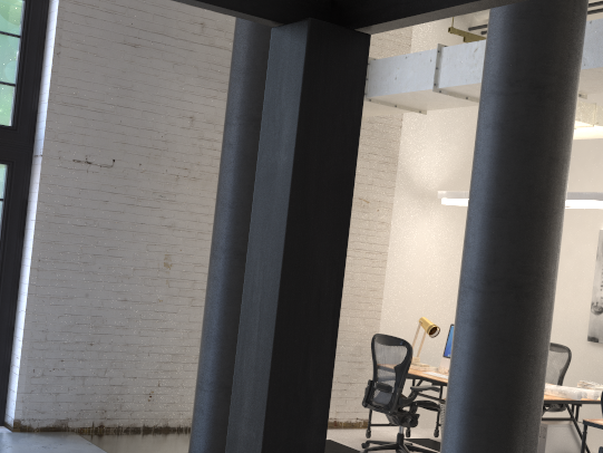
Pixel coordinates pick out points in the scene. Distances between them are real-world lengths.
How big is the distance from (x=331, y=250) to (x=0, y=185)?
6.88 metres

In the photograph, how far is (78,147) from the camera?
8.49 meters

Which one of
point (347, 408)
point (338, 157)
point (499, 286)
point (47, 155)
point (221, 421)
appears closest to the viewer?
point (338, 157)

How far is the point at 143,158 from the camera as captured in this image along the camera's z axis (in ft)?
28.8

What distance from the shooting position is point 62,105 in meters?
8.41

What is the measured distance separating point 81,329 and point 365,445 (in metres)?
2.71

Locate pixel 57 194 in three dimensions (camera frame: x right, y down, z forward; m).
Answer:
(-2.03, -0.26, 8.40)

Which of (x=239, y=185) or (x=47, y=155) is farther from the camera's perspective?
(x=47, y=155)

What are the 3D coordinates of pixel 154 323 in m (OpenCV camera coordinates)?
(-1.31, 0.86, 8.88)

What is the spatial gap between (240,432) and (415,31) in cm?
861

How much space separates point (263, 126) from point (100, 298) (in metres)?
6.69

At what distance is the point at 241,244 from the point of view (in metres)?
7.75

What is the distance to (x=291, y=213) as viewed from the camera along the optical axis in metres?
2.06

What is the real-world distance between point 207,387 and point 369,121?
11.6 ft

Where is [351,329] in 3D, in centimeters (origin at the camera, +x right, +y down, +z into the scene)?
(51, 105, 999)

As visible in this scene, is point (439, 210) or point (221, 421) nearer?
point (221, 421)

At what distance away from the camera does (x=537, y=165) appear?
5.12 metres

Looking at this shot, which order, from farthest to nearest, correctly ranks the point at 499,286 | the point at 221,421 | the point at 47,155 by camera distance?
the point at 47,155 → the point at 221,421 → the point at 499,286

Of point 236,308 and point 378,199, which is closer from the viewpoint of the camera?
point 236,308

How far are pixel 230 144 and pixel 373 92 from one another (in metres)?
1.20

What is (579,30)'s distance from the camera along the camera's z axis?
17.1 feet

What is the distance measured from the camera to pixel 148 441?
8419mm

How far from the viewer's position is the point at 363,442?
9335 mm
